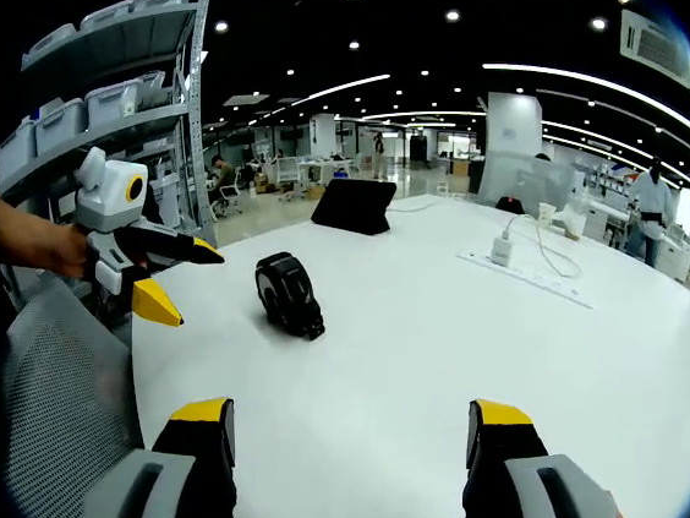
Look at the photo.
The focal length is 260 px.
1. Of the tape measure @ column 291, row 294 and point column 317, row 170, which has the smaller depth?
the tape measure @ column 291, row 294
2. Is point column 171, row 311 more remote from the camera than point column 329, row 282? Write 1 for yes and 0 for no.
0
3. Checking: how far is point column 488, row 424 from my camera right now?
9.8cm
